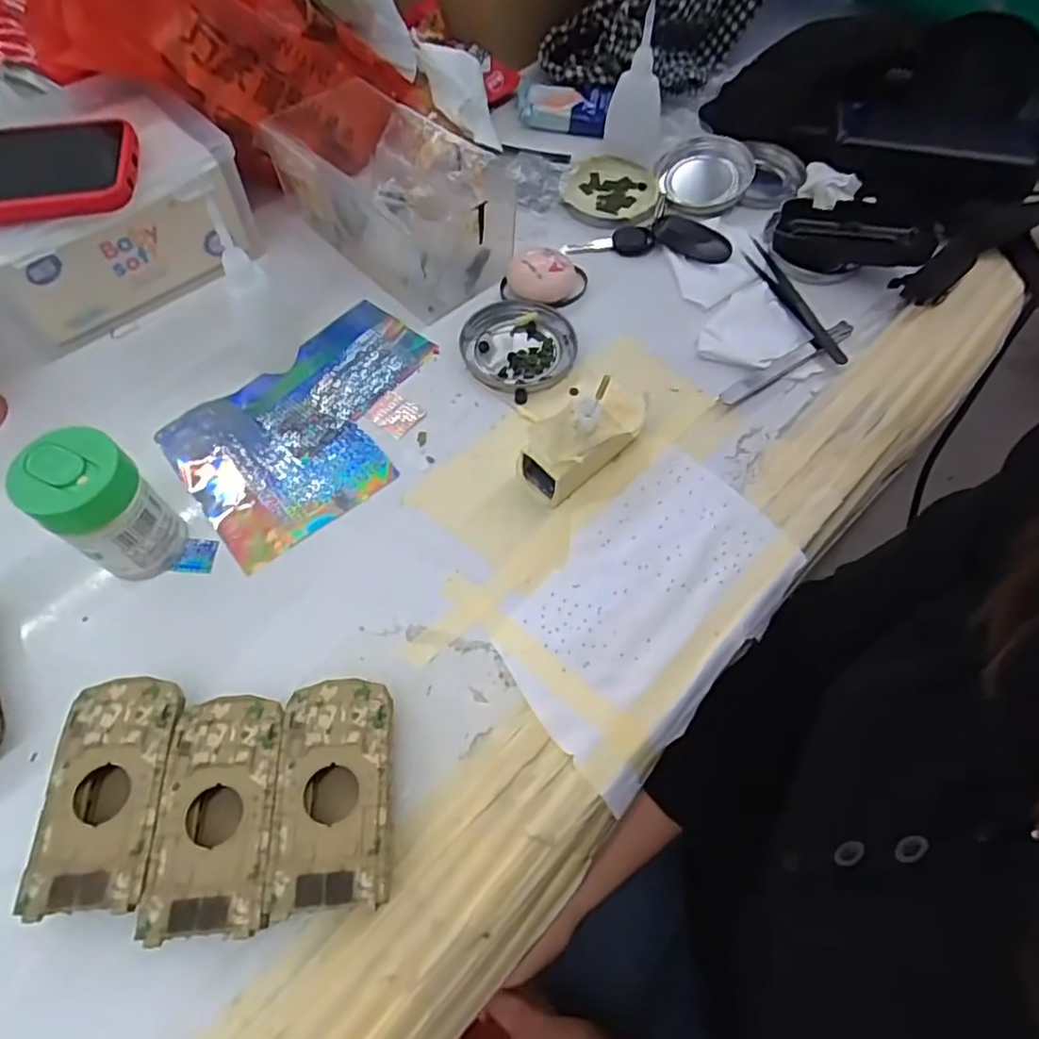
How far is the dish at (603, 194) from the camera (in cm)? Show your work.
Edges: (559, 190), (658, 190)
Real span ≈ 8.2 cm
Span in the image = 658 - 559 = 99 px
Focal length ≈ 630 px
Depth = focal length × real span / span in the image = 630 × 8.2 / 99 = 52.2 cm
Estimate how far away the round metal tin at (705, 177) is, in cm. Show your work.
Edges: (655, 169), (755, 169)
Real span ≈ 8.4 cm
Span in the image = 755 - 655 = 100 px
Depth = focal length × real span / span in the image = 630 × 8.4 / 100 = 52.9 cm
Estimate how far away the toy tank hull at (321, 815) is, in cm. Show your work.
Edges: (336, 679), (327, 908)
Real span ≈ 10.6 cm
Span in the image = √((336 - 327)² + (908 - 679)²) = 229 px
Depth = focal length × real span / span in the image = 630 × 10.6 / 229 = 29.2 cm
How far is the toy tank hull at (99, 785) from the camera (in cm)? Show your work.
Edges: (133, 678), (74, 912)
Real span ≈ 11.2 cm
Span in the image = √((133 - 74)² + (912 - 678)²) = 241 px
Depth = focal length × real span / span in the image = 630 × 11.2 / 241 = 29.3 cm
